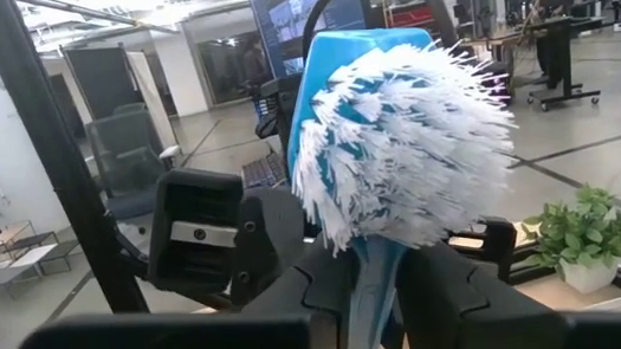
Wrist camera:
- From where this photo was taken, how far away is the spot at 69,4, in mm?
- roughly 4319mm
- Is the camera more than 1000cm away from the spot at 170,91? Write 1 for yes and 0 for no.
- 0
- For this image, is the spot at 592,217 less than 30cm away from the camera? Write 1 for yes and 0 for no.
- 0
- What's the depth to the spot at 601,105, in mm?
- roughly 3389mm
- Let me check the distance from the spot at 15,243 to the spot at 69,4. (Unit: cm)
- roughly 259.5cm
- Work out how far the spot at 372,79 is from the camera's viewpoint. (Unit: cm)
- roughly 7.9cm
